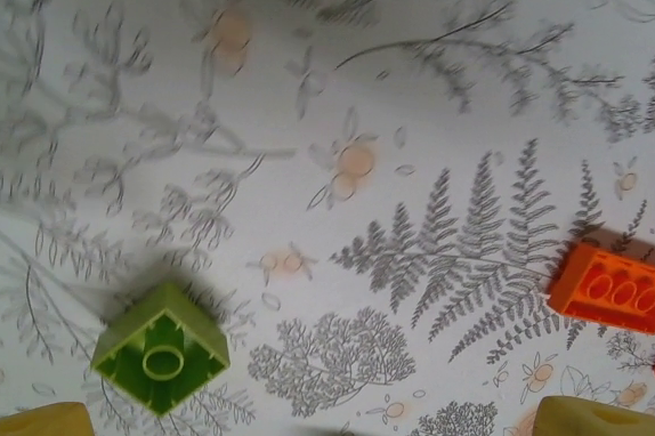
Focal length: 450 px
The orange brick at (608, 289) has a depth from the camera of 195 mm.
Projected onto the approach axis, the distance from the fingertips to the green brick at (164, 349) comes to 47 mm.
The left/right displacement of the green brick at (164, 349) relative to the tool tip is 47 mm to the left.
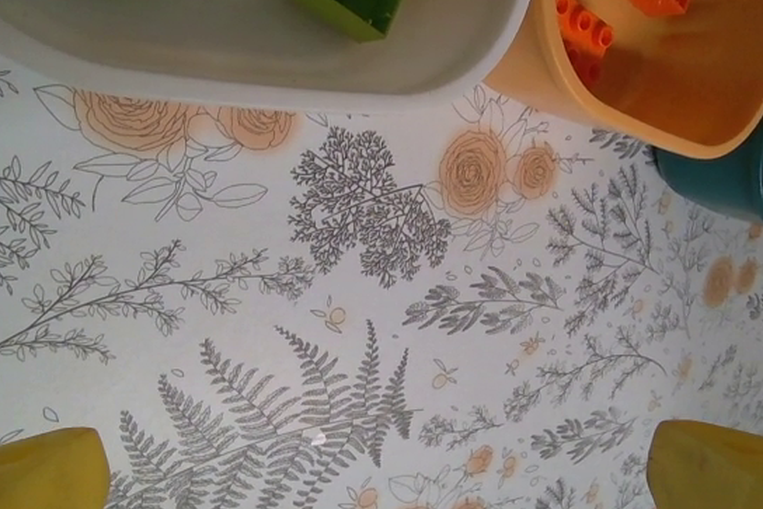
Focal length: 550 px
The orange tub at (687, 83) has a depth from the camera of 273 mm.
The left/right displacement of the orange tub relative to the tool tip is 159 mm to the right.
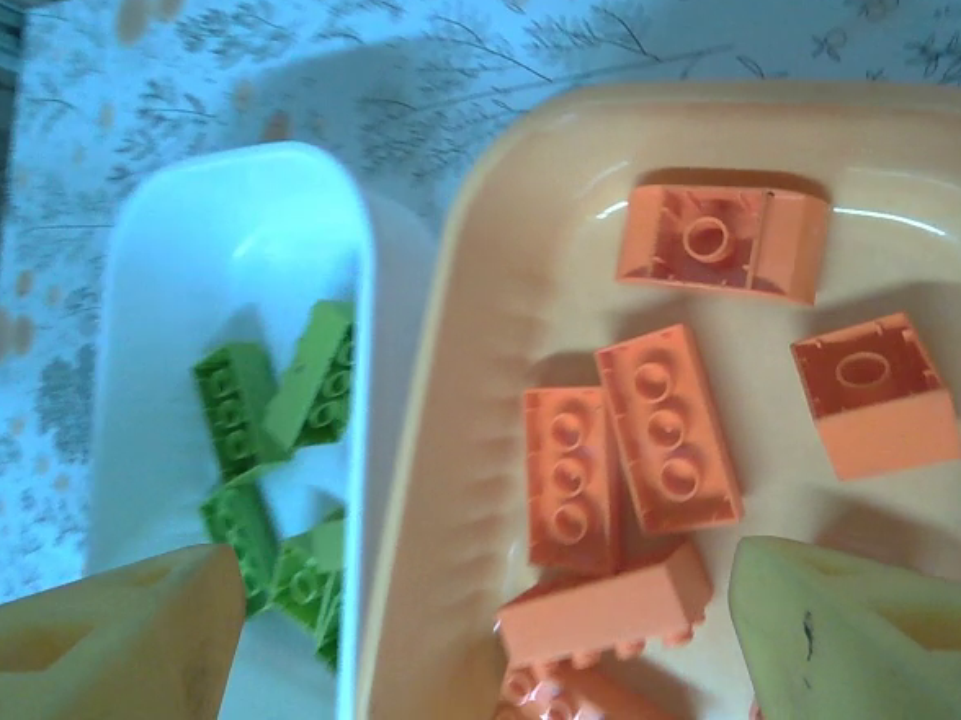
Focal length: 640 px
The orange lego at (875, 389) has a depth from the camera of 169 mm.
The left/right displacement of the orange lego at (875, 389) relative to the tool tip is 106 mm to the right.
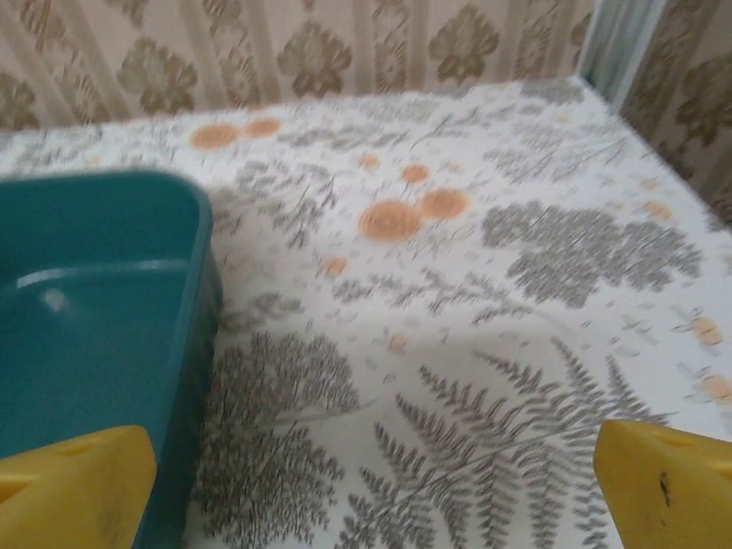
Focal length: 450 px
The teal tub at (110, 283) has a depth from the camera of 266 mm.
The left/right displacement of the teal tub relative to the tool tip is 155 mm to the left.
